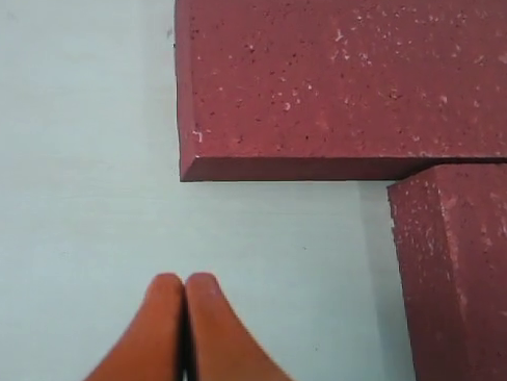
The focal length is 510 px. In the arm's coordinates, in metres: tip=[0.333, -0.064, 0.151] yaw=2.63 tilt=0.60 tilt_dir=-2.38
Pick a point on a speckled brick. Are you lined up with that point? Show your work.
Speckled brick: pixel (453, 208)
Going straight down, the gripper lands at: (122, 298)
Error right in the image: about 0.161 m
Error up in the image: about 0.046 m
Image right, in the arm's axes = (cos(yaw), sin(yaw)) = (cos(2.63), sin(2.63)) = (-0.872, 0.490)
Image up, in the arm's axes = (-sin(yaw), cos(yaw)) = (-0.490, -0.872)
Move = error right * image right + error up * image up = 0.161 * (-0.872, 0.490) + 0.046 * (-0.490, -0.872) = (-0.163, 0.039) m
Goal = tip + move = (0.333, -0.064) + (-0.163, 0.039) = (0.170, -0.025) m
Length of the move = sqrt((-0.163)^2 + 0.039^2) = 0.168 m
Lined up (within 0.02 m)? 0.168 >= 0.02, so no
